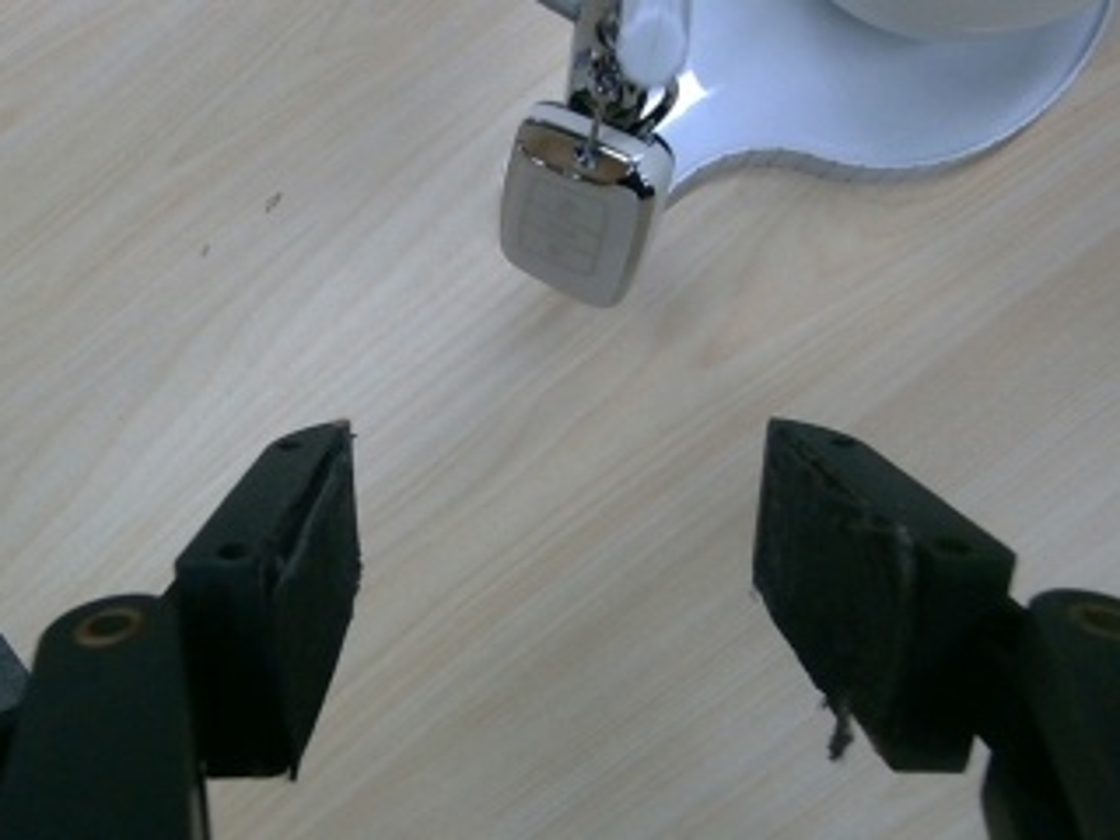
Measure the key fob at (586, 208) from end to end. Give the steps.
Physical size ≈ 3.8 cm
Edges: (505, 181), (648, 229)
Size in pixels = √((648 - 505)² + (229 - 181)²) = 151 px
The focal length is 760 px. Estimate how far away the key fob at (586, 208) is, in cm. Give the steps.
Distance = focal length · physical size / size in pixels = 760 · 3.8 / 151 = 19.1 cm
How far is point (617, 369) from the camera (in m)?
0.29
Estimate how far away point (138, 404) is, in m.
0.30
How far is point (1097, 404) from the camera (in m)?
0.29
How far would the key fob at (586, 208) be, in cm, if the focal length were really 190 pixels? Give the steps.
Distance = focal length · physical size / size in pixels = 190 · 3.8 / 151 = 4.8 cm
